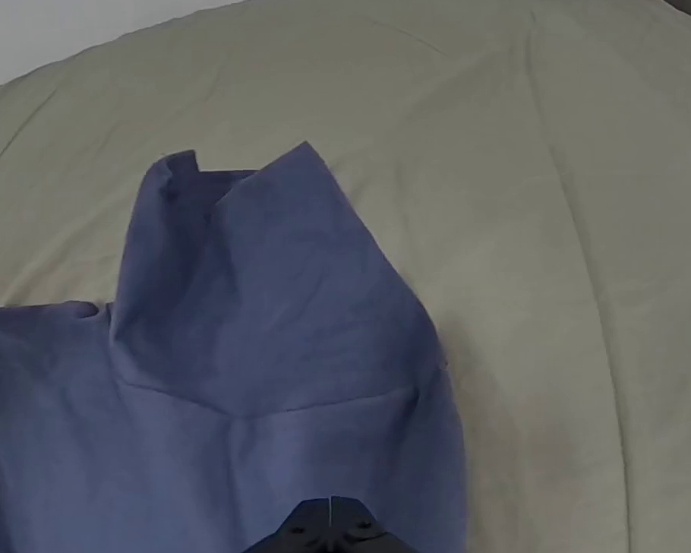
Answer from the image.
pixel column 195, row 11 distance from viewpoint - 826 mm.
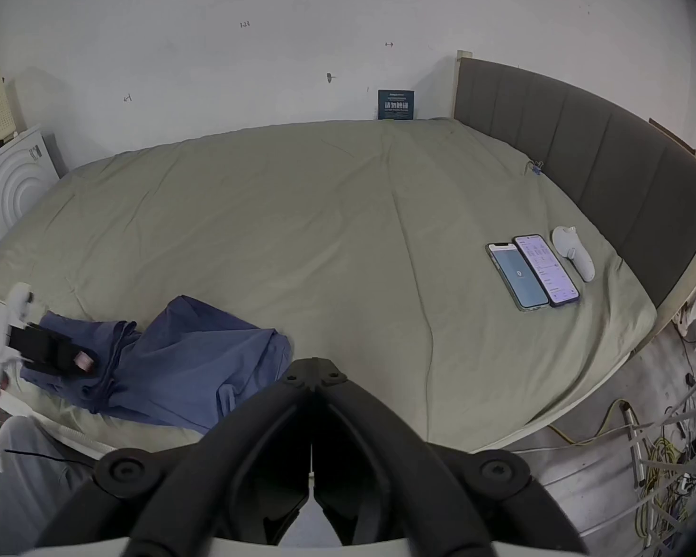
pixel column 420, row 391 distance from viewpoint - 291 mm.
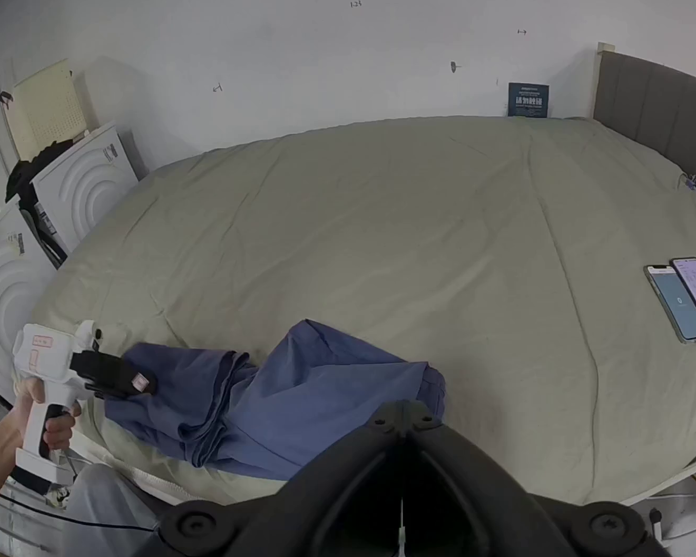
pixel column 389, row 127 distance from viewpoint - 906 mm.
